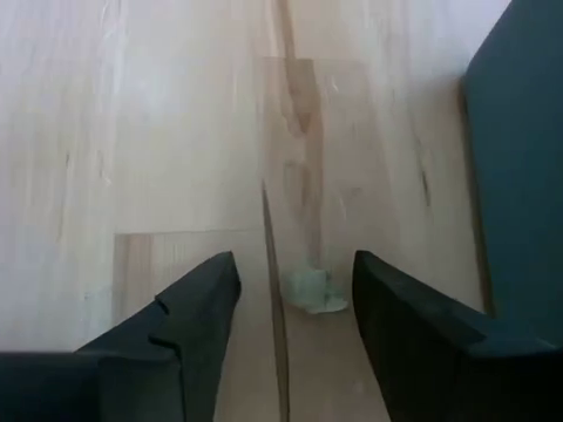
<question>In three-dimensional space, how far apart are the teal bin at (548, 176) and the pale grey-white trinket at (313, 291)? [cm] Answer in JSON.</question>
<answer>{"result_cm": 6}</answer>
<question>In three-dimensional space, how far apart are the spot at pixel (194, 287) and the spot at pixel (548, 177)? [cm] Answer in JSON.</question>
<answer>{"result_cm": 9}</answer>
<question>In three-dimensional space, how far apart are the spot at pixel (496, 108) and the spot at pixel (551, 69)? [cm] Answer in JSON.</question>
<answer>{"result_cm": 2}</answer>
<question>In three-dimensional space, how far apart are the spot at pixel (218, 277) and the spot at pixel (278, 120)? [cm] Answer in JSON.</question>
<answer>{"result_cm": 6}</answer>
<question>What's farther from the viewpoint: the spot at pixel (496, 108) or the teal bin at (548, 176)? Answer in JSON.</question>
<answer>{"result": "spot at pixel (496, 108)"}</answer>
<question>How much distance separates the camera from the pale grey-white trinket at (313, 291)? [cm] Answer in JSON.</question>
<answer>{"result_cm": 10}</answer>
